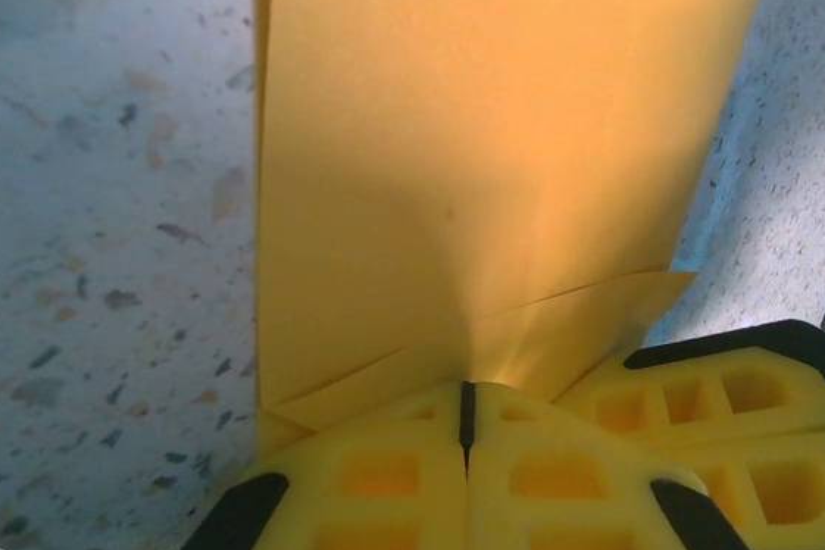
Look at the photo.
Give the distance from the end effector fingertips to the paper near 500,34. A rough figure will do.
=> ~2 in
